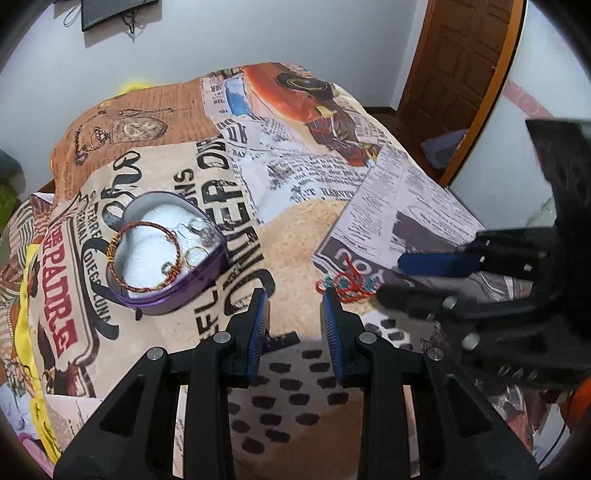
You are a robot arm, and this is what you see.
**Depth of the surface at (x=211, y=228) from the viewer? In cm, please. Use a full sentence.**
The estimated depth of the surface at (x=211, y=228) from the camera is 16.9 cm.

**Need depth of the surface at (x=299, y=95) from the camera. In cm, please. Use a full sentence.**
The z-distance from the camera to the surface at (x=299, y=95) is 48.7 cm.

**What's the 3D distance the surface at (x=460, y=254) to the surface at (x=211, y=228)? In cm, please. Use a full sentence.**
Between the surface at (x=460, y=254) and the surface at (x=211, y=228), the distance is 18.2 cm.

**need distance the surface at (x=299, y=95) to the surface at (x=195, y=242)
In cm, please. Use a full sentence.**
As the crow flies, the surface at (x=299, y=95) to the surface at (x=195, y=242) is 49.1 cm.

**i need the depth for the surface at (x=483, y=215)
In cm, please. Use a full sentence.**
The estimated depth of the surface at (x=483, y=215) from the camera is 90.8 cm.

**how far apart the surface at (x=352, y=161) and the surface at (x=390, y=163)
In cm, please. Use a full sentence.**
The estimated distance from the surface at (x=390, y=163) to the surface at (x=352, y=161) is 7.0 cm.

